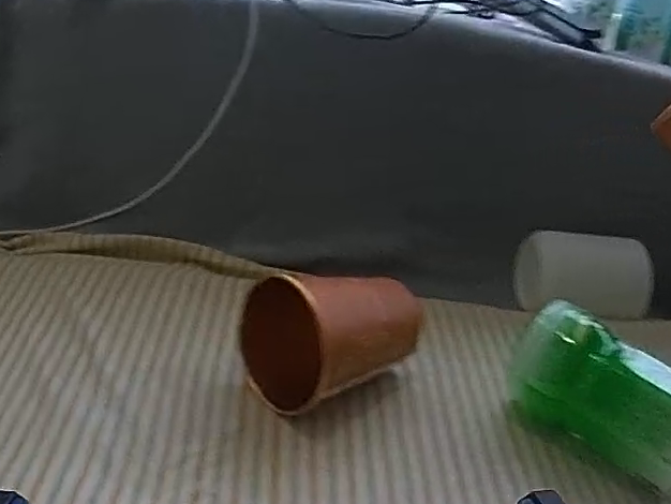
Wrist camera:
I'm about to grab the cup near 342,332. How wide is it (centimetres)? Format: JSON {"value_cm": 6.3}
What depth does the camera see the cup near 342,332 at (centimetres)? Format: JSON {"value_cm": 32.2}
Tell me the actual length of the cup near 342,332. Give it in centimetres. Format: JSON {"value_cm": 9.8}
